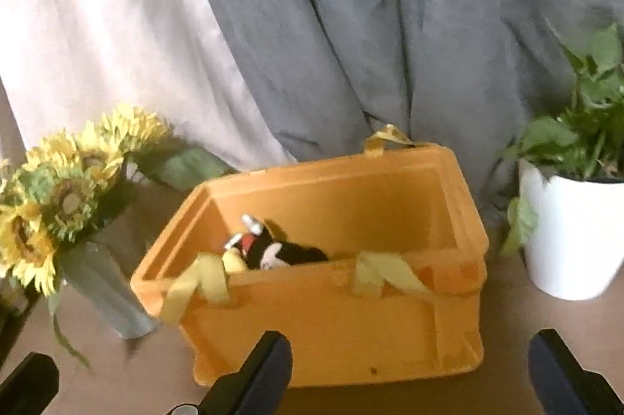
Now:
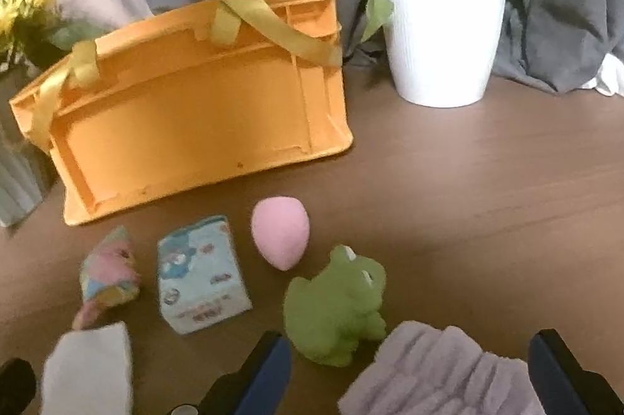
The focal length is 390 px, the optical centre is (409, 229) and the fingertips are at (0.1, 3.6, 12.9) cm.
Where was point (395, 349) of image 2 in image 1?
out of view
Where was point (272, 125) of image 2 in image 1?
[407, 344]
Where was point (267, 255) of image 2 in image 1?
out of view
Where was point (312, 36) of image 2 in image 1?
[454, 293]
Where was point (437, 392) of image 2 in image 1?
out of view
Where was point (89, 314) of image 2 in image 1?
out of view
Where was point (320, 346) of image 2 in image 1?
out of view
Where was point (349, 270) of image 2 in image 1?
out of view
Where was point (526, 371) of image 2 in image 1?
out of view
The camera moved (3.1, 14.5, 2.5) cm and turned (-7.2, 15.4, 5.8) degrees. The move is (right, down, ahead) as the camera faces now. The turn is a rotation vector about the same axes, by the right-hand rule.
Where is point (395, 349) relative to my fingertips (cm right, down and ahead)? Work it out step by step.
Same point in image 1: out of view, so can't triangulate
Depth by eye ≈ 15.8 cm
Right of the camera = (x - centre x) * depth / focal length = (395 - 409) * 15.8 / 390 = -0.6 cm
Down from the camera = (y - centre y) * depth / focal length = (349 - 229) * 15.8 / 390 = 4.9 cm
From the fingertips = (right, down, depth) - fingertips = (-0.6, 4.9, 15.8) - (0.1, 3.6, 12.9) = (-0.7, 1.3, 2.9) cm
Between the fingers? no
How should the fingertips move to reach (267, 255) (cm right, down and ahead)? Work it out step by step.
Same point in image 1: out of view, so can't triangulate
Depth by eye ≈ 22.5 cm
Right of the camera ≈ -8.6 cm
Down from the camera ≈ 1.6 cm
From the fingertips = (right, down, depth) - fingertips = (-8.6, 1.6, 22.5) - (0.1, 3.6, 12.9) = (-8.7, -2.0, 9.6) cm
Between the fingers? no
